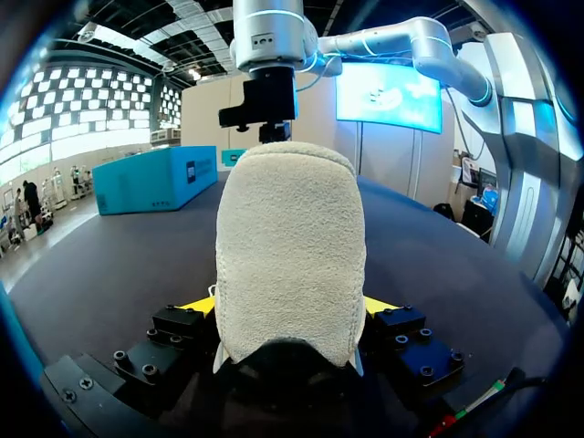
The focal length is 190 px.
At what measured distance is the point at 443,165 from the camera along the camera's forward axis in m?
1.978

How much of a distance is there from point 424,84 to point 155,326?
6.951 feet

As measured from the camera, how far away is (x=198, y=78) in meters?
4.183

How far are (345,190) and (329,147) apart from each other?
2.193 meters

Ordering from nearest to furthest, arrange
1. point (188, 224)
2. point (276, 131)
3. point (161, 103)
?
point (276, 131)
point (188, 224)
point (161, 103)

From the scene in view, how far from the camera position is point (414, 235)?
28.0 cm

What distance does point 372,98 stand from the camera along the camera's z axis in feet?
4.621

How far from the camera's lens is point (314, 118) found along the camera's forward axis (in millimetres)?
1934

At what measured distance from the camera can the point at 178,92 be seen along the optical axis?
4253mm

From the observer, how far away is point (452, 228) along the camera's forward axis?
31.0 cm

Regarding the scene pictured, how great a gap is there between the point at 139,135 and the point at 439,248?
627.0 centimetres

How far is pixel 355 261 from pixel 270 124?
0.691 ft

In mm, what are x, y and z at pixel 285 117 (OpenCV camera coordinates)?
(-6, -133, 215)

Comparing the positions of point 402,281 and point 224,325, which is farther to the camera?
point 402,281

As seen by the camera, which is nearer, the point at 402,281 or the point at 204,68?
the point at 402,281

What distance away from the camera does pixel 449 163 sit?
1.951 metres

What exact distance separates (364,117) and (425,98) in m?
0.670

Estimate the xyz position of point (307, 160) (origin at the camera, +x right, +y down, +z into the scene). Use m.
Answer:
(0.007, -0.027, 0.079)

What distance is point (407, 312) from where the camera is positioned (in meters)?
0.078

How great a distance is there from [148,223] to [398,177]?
254.1 centimetres

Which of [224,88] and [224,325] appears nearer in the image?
[224,325]

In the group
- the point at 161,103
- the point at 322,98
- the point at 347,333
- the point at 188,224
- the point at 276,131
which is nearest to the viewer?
the point at 347,333

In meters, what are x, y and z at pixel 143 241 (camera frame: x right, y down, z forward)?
(-0.235, 0.028, 0.244)
